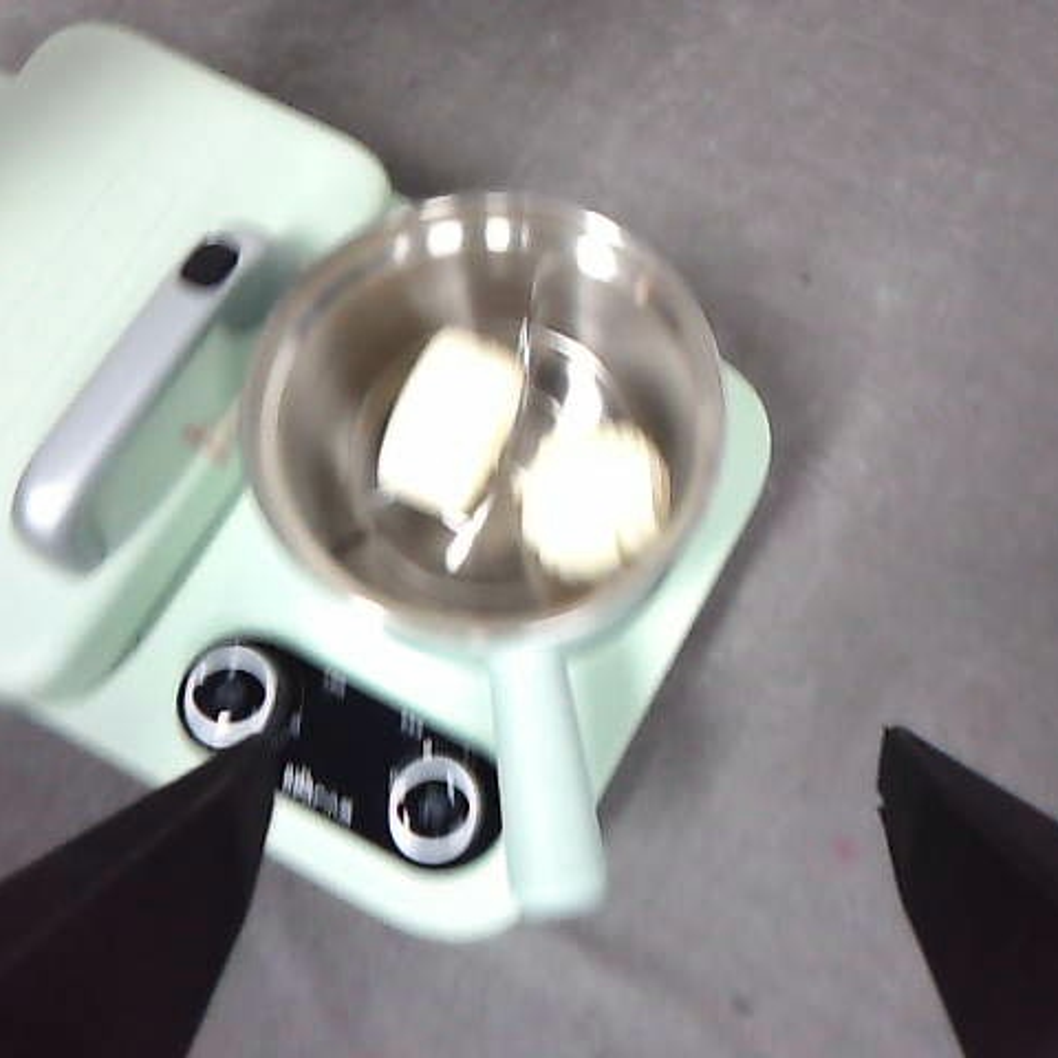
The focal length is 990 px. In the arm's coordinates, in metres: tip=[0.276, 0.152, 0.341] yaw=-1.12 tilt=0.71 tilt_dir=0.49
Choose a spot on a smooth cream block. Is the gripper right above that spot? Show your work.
Smooth cream block: at (452, 426)
Going straight down, the gripper lands at: (592, 828)
Error right in the image ≈ -0.047 m
Error up in the image ≈ 0.127 m
Image right, in the arm's axes = (cos(yaw), sin(yaw)) = (cos(-1.12), sin(-1.12)) = (0.436, -0.900)
Image up, in the arm's axes = (-sin(yaw), cos(yaw)) = (0.900, 0.436)
Move = error right × image right + error up × image up = -0.047 × (0.436, -0.900) + 0.127 × (0.900, 0.436) = (0.094, 0.098) m
New position = tip + move = (0.276, 0.152) + (0.094, 0.098) = (0.370, 0.250) m
Length of the move = √(0.094² + 0.098²) = 0.136 m
Lined up (within 0.02 m)? 0.136 ≥ 0.02, so no
